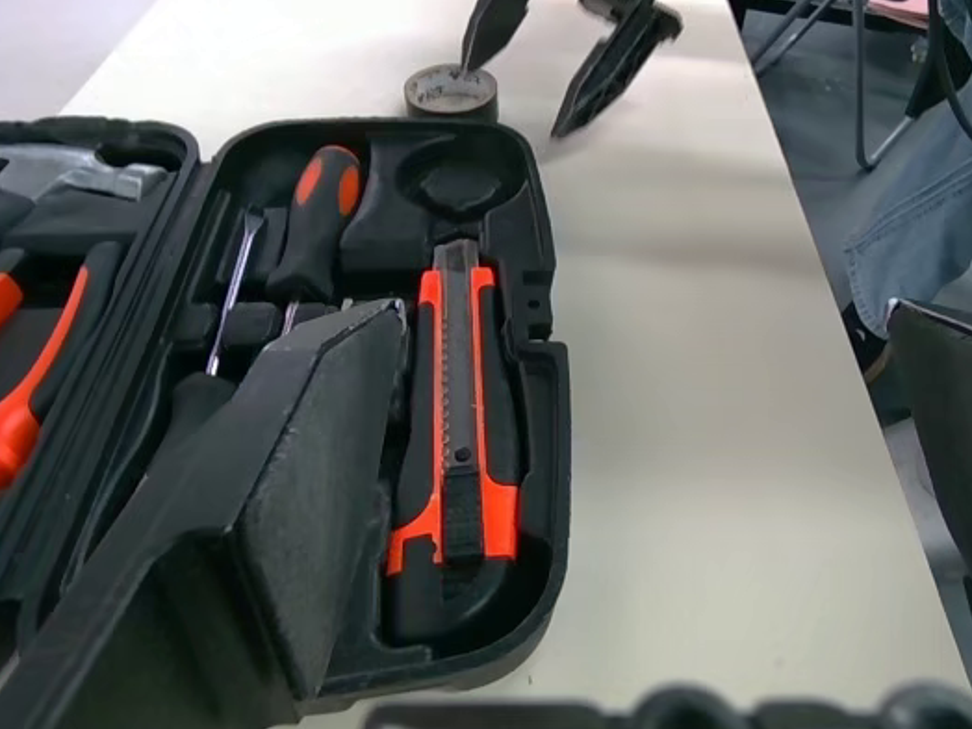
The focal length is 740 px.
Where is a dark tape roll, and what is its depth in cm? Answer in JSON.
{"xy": [442, 91], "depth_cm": 39.0}
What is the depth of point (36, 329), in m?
0.257
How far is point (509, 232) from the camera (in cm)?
30.2
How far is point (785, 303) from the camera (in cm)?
32.3
